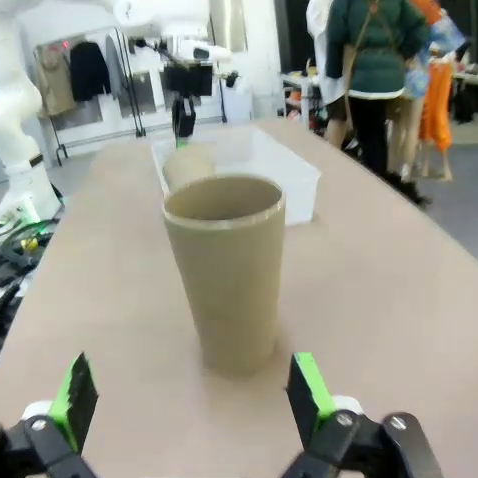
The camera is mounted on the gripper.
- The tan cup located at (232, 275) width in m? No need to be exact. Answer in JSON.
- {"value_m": 0.07}
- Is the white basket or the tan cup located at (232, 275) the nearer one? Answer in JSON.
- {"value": "tan cup"}
